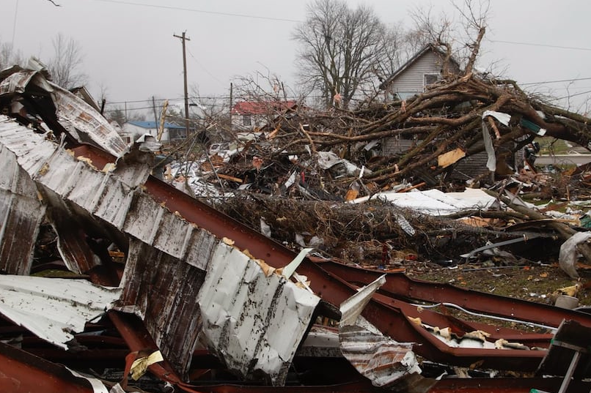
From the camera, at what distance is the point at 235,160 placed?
515 inches

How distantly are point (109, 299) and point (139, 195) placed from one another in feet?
2.13

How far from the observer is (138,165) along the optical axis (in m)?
3.67

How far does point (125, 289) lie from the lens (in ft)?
11.8

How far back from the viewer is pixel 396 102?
1558 cm

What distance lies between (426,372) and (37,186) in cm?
275

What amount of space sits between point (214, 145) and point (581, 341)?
11.0 metres

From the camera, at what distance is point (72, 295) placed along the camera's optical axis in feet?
11.5

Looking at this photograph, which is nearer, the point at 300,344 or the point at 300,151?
the point at 300,344

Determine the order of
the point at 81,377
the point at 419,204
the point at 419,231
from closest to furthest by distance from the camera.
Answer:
the point at 81,377 → the point at 419,231 → the point at 419,204

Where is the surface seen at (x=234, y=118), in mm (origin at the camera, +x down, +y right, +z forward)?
(-1828, -1426, 13938)

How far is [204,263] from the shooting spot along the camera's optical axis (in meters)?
3.51

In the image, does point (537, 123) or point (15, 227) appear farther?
point (537, 123)

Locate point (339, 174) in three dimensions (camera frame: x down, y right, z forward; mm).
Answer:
(-482, 959, 13093)

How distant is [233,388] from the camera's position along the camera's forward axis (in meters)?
3.41

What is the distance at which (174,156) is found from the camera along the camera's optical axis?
10456mm

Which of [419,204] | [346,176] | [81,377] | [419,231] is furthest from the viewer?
[346,176]

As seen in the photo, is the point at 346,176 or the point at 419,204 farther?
the point at 346,176

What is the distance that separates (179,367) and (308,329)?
2.67ft

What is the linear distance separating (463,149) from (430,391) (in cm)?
1128

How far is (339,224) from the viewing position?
8.91 m

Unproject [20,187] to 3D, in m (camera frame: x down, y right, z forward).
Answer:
(-0.05, -1.68, 3.66)

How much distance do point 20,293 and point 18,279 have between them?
15cm
